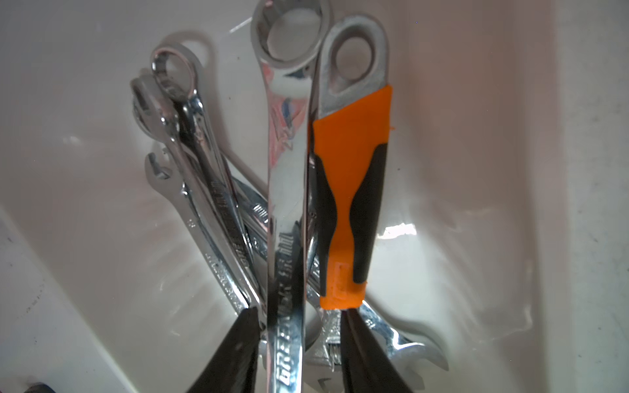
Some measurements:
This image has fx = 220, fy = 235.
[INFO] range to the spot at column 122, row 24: 112 mm.
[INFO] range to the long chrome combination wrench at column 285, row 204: 102 mm.
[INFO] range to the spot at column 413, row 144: 105 mm.
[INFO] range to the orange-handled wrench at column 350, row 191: 94 mm.
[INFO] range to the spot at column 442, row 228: 116 mm.
